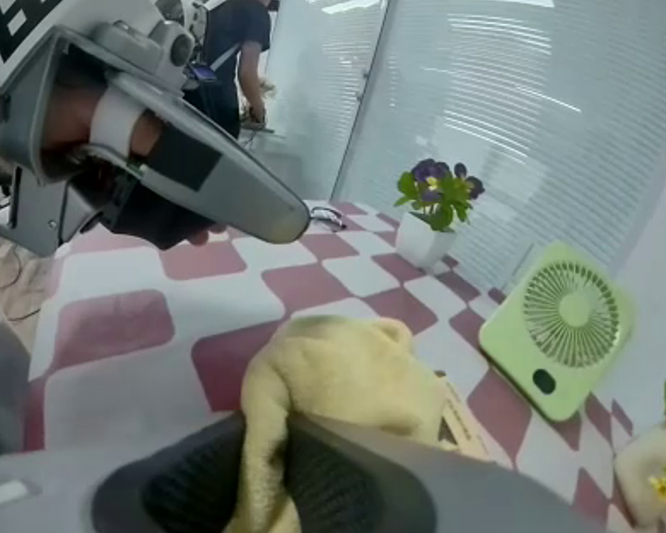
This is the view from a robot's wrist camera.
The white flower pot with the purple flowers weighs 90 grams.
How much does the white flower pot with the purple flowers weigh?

90 grams

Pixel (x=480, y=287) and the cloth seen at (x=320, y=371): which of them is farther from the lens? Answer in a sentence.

Of pixel (x=480, y=287) and the cloth seen at (x=320, y=371), the one farther from the camera is pixel (x=480, y=287).

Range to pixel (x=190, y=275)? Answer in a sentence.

The z-distance from the camera to pixel (x=190, y=275) is 19.9 centimeters.

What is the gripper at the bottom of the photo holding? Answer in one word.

Cloth

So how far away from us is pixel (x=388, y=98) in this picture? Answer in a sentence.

The camera sees pixel (x=388, y=98) at a depth of 98.6 centimeters.

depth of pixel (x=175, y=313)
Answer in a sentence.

The distance between the lens and pixel (x=175, y=313) is 15.9 centimeters.

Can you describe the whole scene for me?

A gripper at the bottom of the view holds some soft yellow fabric over a table with a red-and-white checked covering, while another gripper device reaches in from the upper left. Purple flowers in a white pot and other items sit on the table. Behind it are glass panels with blinds, and a person in dark clothes stands in the background.

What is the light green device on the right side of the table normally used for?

Blowing air to cool people

